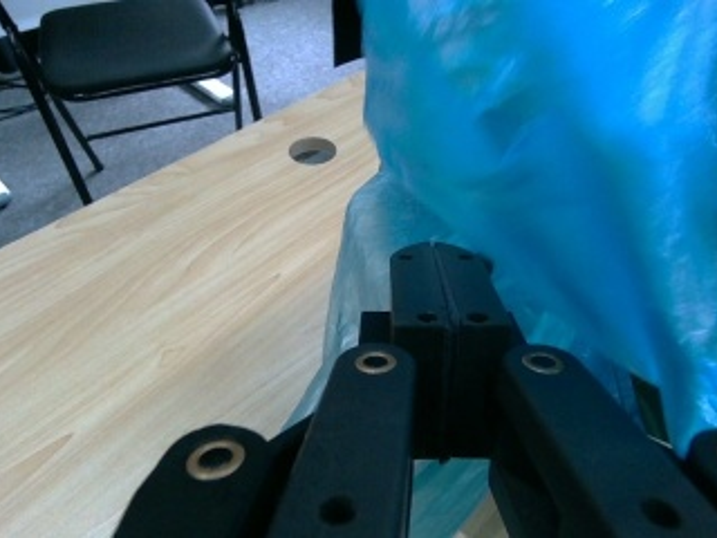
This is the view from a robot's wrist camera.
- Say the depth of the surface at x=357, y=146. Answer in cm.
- approx. 52 cm
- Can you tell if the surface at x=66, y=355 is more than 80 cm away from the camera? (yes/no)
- no
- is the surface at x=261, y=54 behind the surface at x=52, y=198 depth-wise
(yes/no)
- yes
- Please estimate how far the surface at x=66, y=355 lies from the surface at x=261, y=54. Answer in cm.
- approx. 187 cm
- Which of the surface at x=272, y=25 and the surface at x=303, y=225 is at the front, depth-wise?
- the surface at x=303, y=225
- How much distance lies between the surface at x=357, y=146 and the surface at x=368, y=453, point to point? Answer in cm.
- approx. 49 cm
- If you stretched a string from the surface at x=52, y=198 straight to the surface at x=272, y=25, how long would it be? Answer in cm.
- approx. 125 cm
